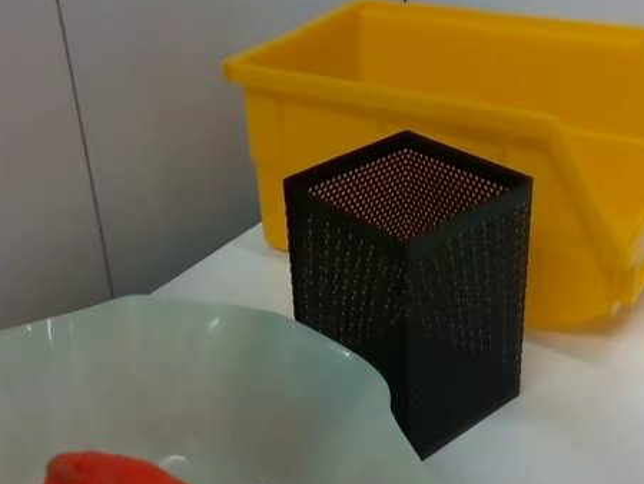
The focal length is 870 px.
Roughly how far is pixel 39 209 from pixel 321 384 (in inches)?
8.50

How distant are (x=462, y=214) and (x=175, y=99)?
0.275m

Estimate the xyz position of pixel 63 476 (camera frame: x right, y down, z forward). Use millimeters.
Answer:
(-78, 70, 264)

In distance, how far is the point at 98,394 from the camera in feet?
1.193

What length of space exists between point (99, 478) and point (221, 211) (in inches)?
13.88

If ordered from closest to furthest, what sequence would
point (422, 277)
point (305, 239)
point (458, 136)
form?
point (422, 277) < point (305, 239) < point (458, 136)

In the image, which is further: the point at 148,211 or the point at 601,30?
the point at 148,211

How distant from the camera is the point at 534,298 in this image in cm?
43.0

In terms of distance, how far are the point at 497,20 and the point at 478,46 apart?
0.059 ft

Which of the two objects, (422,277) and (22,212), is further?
(22,212)

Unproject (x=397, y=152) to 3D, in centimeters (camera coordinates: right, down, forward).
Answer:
(3.4, -4.0, 39.0)

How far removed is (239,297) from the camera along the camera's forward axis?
0.478 meters

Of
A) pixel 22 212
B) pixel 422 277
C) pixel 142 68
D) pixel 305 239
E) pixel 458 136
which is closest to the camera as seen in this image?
pixel 422 277

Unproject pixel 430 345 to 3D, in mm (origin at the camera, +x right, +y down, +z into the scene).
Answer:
(41, 40, 339)

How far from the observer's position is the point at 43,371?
0.359 meters

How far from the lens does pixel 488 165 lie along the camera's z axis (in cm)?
35.7

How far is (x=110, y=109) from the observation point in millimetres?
498

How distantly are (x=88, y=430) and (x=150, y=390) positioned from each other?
30 millimetres

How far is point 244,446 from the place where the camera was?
354mm

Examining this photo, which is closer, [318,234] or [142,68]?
[318,234]

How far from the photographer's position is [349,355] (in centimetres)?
33.8

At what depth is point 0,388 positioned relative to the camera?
35.1cm
